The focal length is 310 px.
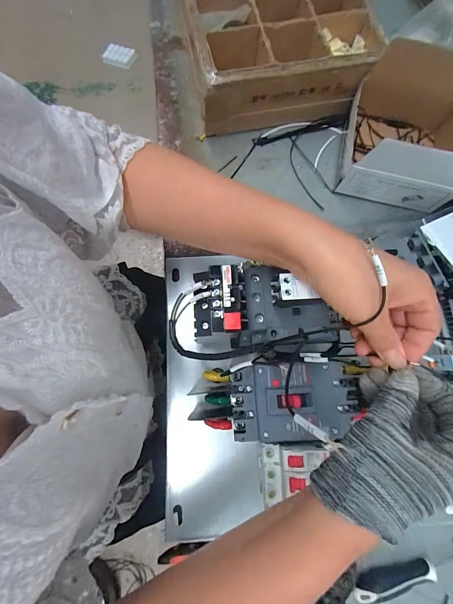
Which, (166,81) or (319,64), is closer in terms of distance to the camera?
(319,64)

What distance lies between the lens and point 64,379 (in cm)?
20.4

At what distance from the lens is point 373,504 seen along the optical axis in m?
0.21

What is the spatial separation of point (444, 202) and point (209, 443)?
493 mm

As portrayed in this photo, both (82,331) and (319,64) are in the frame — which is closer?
(82,331)

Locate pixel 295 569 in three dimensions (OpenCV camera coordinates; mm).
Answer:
(43, 164, 216)

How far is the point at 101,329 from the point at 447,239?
0.38m

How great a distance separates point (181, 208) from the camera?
25.5cm

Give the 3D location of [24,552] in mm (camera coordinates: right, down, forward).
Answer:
(-103, 125, 173)

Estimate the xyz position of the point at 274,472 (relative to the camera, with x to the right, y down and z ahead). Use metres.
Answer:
(0.049, 0.169, 0.339)

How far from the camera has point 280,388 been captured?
326 millimetres

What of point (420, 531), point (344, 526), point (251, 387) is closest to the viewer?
point (344, 526)

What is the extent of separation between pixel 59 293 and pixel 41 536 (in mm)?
131

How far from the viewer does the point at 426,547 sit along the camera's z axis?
0.38 m

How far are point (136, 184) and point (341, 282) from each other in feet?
0.62

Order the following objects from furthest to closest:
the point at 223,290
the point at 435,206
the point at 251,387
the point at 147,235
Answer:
the point at 147,235
the point at 435,206
the point at 251,387
the point at 223,290

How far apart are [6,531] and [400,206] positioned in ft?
1.76

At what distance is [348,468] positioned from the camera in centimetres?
22.1

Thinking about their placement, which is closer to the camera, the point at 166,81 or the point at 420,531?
the point at 420,531

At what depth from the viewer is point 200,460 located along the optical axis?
495 millimetres

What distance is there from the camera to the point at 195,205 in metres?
0.25

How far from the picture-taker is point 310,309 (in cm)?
30.1

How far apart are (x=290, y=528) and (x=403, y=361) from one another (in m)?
0.14
